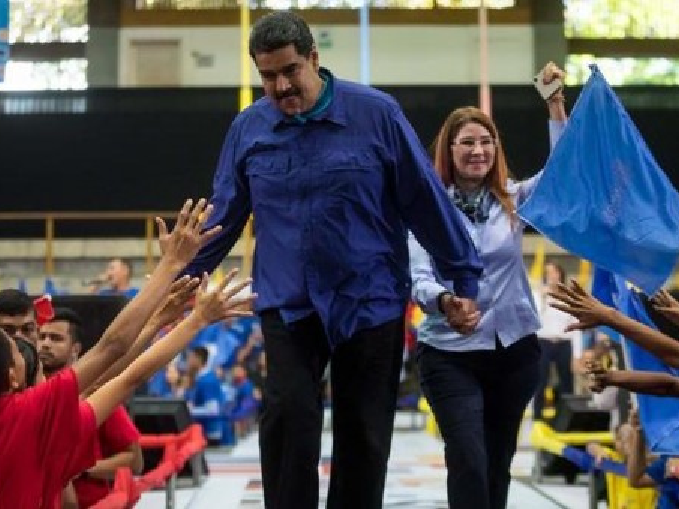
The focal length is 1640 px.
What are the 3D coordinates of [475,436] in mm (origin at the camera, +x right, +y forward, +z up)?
(419, 5045, -559)

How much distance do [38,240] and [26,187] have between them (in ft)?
2.62

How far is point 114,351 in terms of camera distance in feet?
13.5

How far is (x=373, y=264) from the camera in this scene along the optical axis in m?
4.43

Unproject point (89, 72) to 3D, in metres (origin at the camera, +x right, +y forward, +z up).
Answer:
(-4.19, 27.40, 3.05)

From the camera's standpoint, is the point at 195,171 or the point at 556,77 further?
the point at 195,171

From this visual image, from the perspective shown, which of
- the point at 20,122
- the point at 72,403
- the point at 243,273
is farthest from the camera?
the point at 20,122

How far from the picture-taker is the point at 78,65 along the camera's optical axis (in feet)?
91.4

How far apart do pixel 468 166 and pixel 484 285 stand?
1.30ft

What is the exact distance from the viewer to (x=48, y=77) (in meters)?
27.9

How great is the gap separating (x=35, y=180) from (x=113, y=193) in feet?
3.78

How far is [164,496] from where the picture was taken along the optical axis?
31.3 feet

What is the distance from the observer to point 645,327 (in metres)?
5.24

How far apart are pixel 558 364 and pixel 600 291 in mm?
8622

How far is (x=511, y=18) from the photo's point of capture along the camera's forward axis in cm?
2732

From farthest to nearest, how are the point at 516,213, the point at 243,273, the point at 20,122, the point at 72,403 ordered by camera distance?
the point at 20,122, the point at 243,273, the point at 516,213, the point at 72,403

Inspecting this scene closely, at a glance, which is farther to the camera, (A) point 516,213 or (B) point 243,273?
(B) point 243,273

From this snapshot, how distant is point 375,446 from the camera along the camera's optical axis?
4.43 meters

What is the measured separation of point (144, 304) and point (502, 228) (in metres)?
1.69

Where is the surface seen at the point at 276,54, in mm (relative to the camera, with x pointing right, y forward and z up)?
(-166, 4326, 528)

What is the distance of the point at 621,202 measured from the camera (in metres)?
5.48

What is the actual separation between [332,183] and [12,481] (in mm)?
1145

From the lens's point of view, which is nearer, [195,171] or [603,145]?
[603,145]
